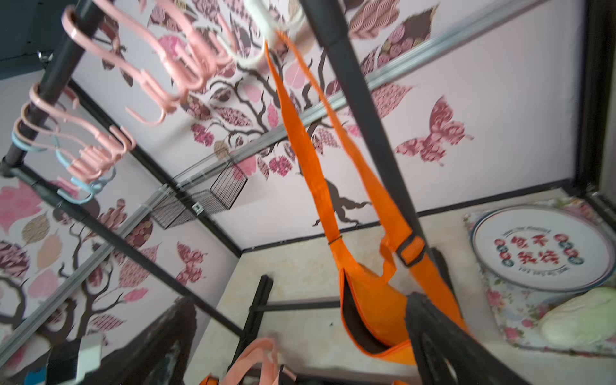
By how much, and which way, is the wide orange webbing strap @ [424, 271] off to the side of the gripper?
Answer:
right: 11.6 cm
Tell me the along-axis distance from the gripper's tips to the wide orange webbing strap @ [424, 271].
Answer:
8.7 cm
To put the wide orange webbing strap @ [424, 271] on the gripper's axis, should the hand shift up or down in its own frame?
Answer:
down
